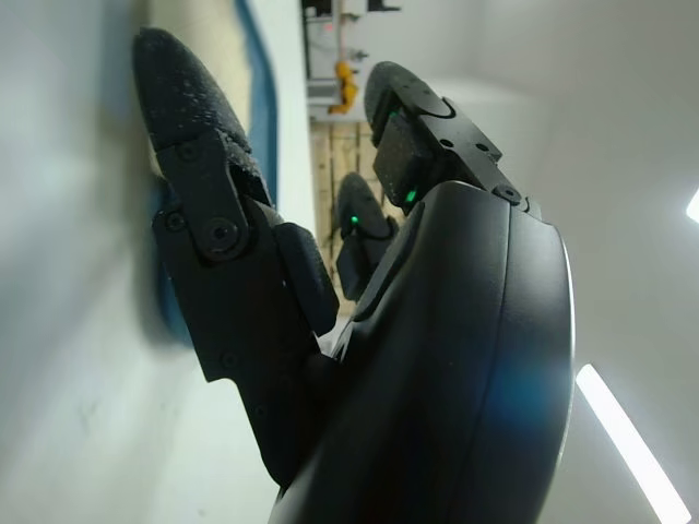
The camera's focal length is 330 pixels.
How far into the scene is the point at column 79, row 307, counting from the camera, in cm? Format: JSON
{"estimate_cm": 11.0}
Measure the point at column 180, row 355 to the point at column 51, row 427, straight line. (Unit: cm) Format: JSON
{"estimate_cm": 7.8}
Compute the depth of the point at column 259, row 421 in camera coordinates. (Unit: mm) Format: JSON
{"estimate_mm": 70}
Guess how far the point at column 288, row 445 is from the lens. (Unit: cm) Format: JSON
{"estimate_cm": 6.8}
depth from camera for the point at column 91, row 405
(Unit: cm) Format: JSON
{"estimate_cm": 11.5}
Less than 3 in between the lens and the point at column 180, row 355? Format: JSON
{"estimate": false}
